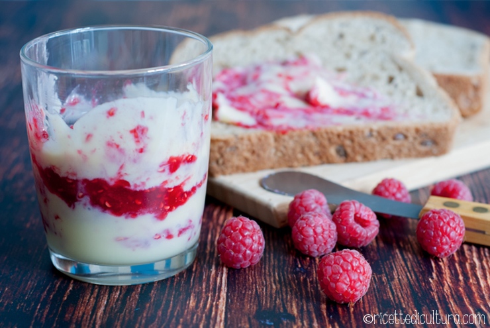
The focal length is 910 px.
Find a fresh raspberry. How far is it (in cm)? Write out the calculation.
Position in the image: (344, 275)
Endpoints: (322, 258), (365, 291)
Size in pixels = √((365 - 322)² + (291 - 258)²) = 54 px
Physical size ≈ 1.9 cm
Distance from the camera = focal length · physical size / size in pixels = 910 · 1.9 / 54 = 32.0 cm
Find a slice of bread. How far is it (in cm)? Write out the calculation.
Position in the image: (358, 68)
Endpoints: (213, 122), (443, 92)
Size in pixels = √((443 - 213)² + (122 - 92)²) = 232 px
Physical size ≈ 11.0 cm
Distance from the camera = focal length · physical size / size in pixels = 910 · 11.0 / 232 = 43.1 cm
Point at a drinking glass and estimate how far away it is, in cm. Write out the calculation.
Position in the image: (120, 147)
Endpoints: (114, 26), (124, 284)
Size in pixels = √((124 - 114)² + (284 - 26)²) = 258 px
Physical size ≈ 8.7 cm
Distance from the camera = focal length · physical size / size in pixels = 910 · 8.7 / 258 = 30.7 cm
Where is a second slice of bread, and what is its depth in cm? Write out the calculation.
Position in the image: (453, 60)
Endpoints: (420, 19), (485, 99)
Size in pixels = √((485 - 420)² + (99 - 19)²) = 103 px
Physical size ≈ 5.5 cm
Distance from the camera = focal length · physical size / size in pixels = 910 · 5.5 / 103 = 48.6 cm
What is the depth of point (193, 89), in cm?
30.6
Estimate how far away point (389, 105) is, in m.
0.42
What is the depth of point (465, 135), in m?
0.43
